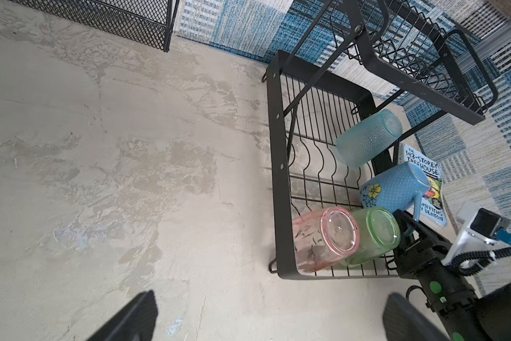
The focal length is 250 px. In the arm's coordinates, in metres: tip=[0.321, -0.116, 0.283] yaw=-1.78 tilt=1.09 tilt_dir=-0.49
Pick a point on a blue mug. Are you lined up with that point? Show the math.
Blue mug: pixel (396, 189)
Where the gripper would land, going straight down: (165, 322)
Error right in the picture ≈ 0.333 m
Error up in the picture ≈ 0.190 m
Picture right, in the arm's axes = (cos(yaw), sin(yaw)) = (cos(-1.78), sin(-1.78)) = (-0.208, -0.978)
Picture up, in the arm's axes = (-sin(yaw), cos(yaw)) = (0.978, -0.208)
Move = error right × picture right + error up × picture up = 0.333 × (-0.208, -0.978) + 0.190 × (0.978, -0.208) = (0.117, -0.365) m
New position = tip + move = (0.321, -0.116) + (0.117, -0.365) = (0.438, -0.481) m
Distance to move = √(0.117² + (-0.365)²) = 0.383 m
Lined up (within 0.02 m)? 0.383 ≥ 0.02, so no
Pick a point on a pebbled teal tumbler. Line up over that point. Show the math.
Pebbled teal tumbler: pixel (366, 139)
Where the gripper would land, going straight down: (165, 322)
Error right in the picture ≈ 0.298 m
Error up in the picture ≈ 0.288 m
Picture right, in the arm's axes = (cos(yaw), sin(yaw)) = (cos(-1.78), sin(-1.78)) = (-0.208, -0.978)
Picture up, in the arm's axes = (-sin(yaw), cos(yaw)) = (0.978, -0.208)
Move = error right × picture right + error up × picture up = 0.298 × (-0.208, -0.978) + 0.288 × (0.978, -0.208) = (0.220, -0.351) m
New position = tip + move = (0.321, -0.116) + (0.220, -0.351) = (0.541, -0.467) m
Distance to move = √(0.220² + (-0.351)²) = 0.414 m
Lined up already (within 0.02 m)? 0.414 ≥ 0.02, so no
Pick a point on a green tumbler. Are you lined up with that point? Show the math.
Green tumbler: pixel (378, 226)
Where the gripper would land, going straight down: (165, 322)
Error right in the picture ≈ 0.261 m
Error up in the picture ≈ 0.115 m
Picture right, in the arm's axes = (cos(yaw), sin(yaw)) = (cos(-1.78), sin(-1.78)) = (-0.208, -0.978)
Picture up, in the arm's axes = (-sin(yaw), cos(yaw)) = (0.978, -0.208)
Move = error right × picture right + error up × picture up = 0.261 × (-0.208, -0.978) + 0.115 × (0.978, -0.208) = (0.058, -0.279) m
New position = tip + move = (0.321, -0.116) + (0.058, -0.279) = (0.379, -0.395) m
Distance to move = √(0.058² + (-0.279)²) = 0.285 m
Lined up (within 0.02 m)? 0.285 ≥ 0.02, so no
